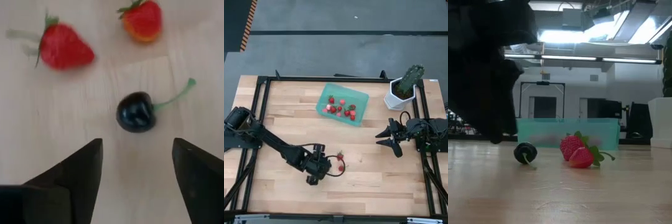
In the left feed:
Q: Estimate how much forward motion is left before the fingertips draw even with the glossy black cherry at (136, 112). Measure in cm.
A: 2.4 centimetres
